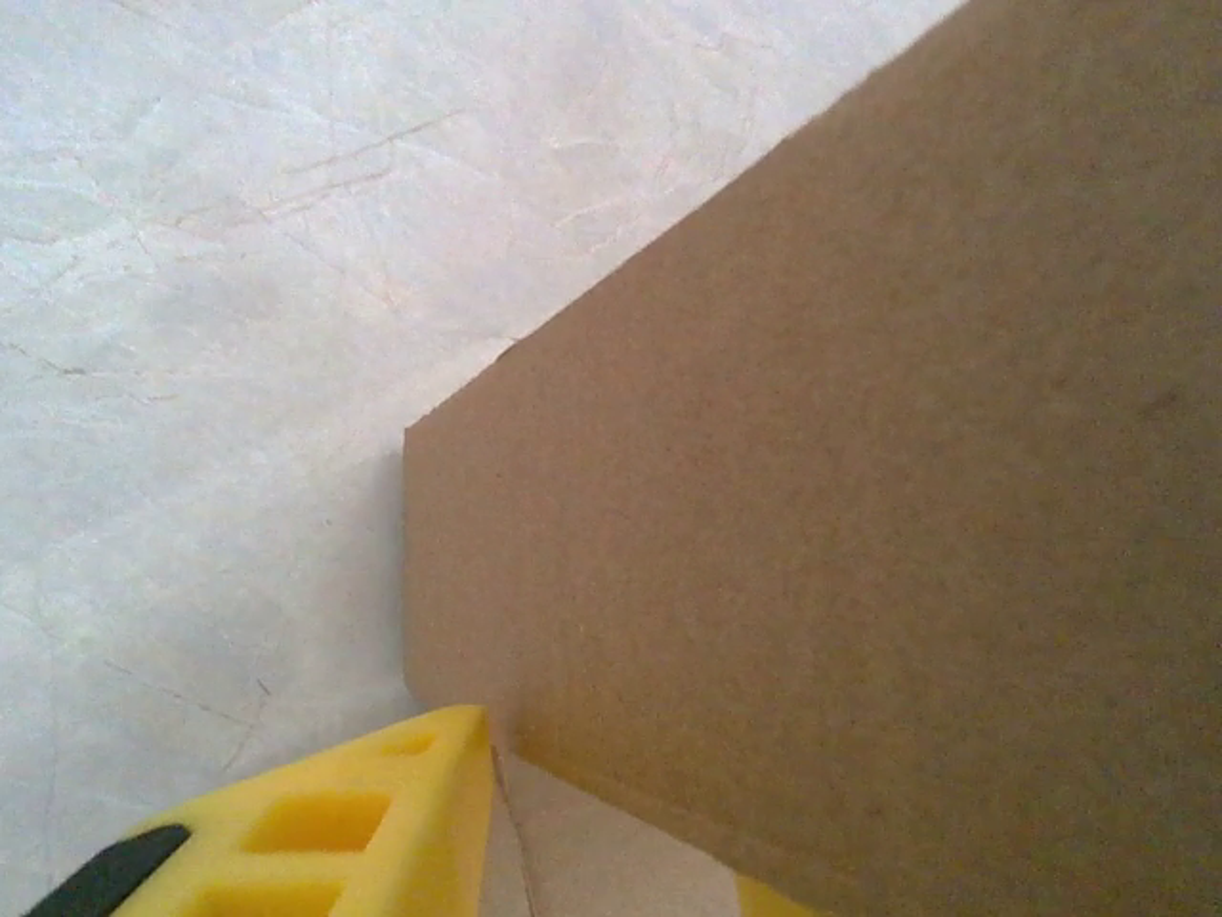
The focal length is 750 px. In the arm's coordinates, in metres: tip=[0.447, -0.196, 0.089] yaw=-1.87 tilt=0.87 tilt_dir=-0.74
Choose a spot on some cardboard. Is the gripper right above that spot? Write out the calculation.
Cardboard: pixel (860, 480)
Where the gripper would land: (457, 728)
Offset right in the picture ≈ -0.007 m, after correcting for the viewing angle (in raw pixels, the point is right of the landing spot)
Offset up in the picture ≈ 0.019 m
Picture right, in the arm's axes = (cos(yaw), sin(yaw)) = (cos(-1.87), sin(-1.87)) = (-0.295, -0.956)
Picture up, in the arm's axes = (-sin(yaw), cos(yaw)) = (0.956, -0.295)
Move = offset right * picture right + offset up * picture up = -0.007 * (-0.295, -0.956) + 0.019 * (0.956, -0.295) = (0.020, 0.001) m
Goal = tip + move = (0.447, -0.196) + (0.020, 0.001) = (0.467, -0.195) m
Length of the move = sqrt(0.020^2 + 0.001^2) = 0.02002 m
Lined up (within 0.02 m)? 0.02002 >= 0.02, so no
